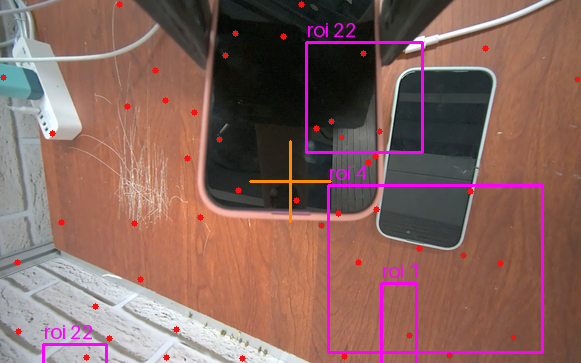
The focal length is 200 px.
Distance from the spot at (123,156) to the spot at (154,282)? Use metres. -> I get 0.206 metres.
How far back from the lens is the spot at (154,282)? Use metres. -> Depth: 0.350 metres.
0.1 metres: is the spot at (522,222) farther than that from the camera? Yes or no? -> Yes.
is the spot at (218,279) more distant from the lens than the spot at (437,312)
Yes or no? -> Yes.
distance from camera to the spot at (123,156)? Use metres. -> It's 0.329 metres away.
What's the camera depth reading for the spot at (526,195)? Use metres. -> Close to 0.173 metres.
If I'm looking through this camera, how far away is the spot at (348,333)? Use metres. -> Its depth is about 0.243 metres.
